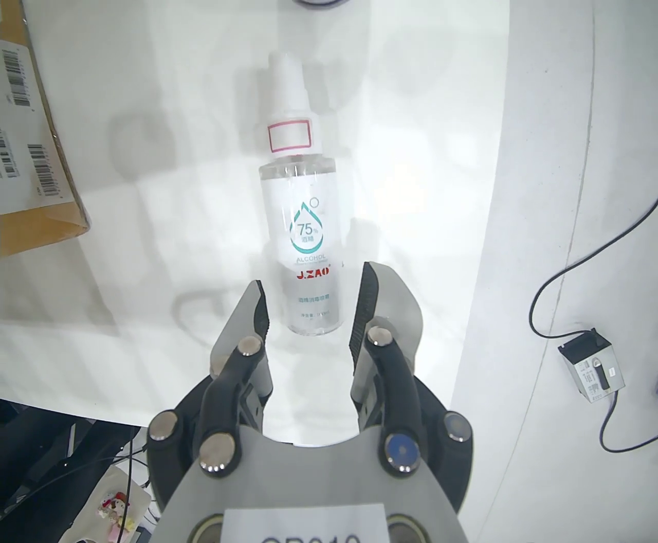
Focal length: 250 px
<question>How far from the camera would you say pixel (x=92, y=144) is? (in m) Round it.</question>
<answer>0.16 meters</answer>
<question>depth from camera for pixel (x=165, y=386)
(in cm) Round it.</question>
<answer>25 centimeters</answer>
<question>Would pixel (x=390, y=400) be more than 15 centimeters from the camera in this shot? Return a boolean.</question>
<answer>False</answer>
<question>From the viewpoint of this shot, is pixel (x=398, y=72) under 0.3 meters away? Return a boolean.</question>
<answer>True</answer>
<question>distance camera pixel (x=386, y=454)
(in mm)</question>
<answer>61 millimeters</answer>
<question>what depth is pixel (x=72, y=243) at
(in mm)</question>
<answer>192 millimeters</answer>
